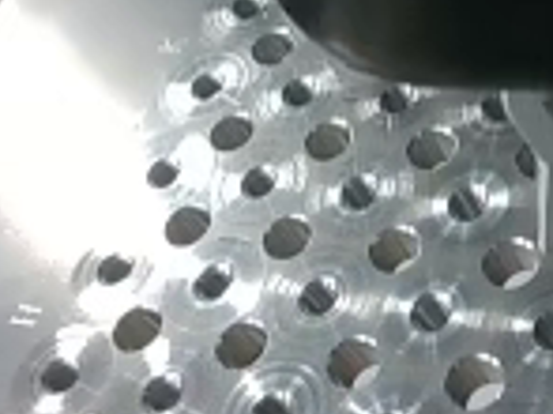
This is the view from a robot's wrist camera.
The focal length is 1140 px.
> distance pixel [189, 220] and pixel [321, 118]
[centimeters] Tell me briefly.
The segment joining pixel [189, 220] and pixel [321, 118] has a length of 2.9 centimeters.
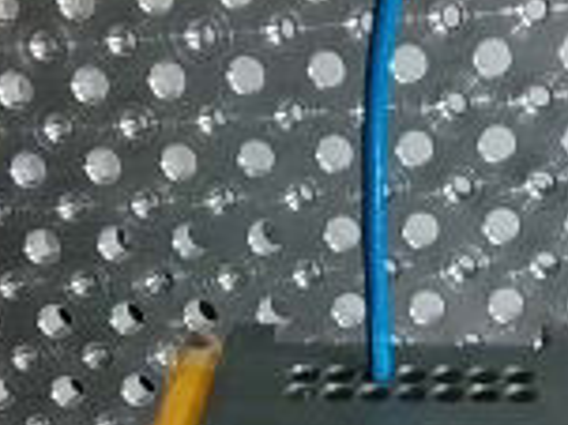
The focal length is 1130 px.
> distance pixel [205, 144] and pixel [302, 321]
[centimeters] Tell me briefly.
The segment joining pixel [205, 144] and pixel [302, 321] has a length of 5.2 centimeters.
